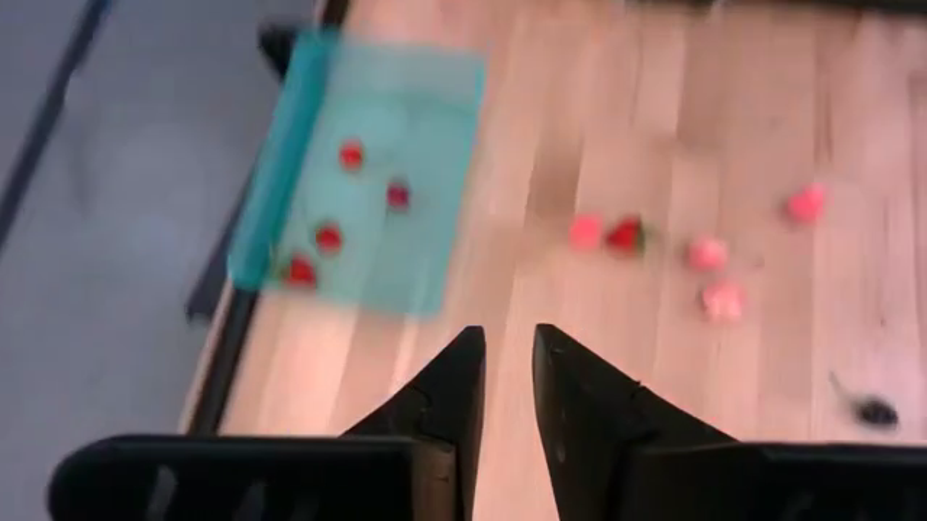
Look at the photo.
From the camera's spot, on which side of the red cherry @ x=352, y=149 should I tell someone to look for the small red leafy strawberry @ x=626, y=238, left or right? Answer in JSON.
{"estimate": "right"}
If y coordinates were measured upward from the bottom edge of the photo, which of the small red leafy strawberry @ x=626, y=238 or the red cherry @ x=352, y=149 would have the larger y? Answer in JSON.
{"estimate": "the red cherry"}
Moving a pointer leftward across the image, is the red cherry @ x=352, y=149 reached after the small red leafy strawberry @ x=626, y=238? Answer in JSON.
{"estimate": "yes"}
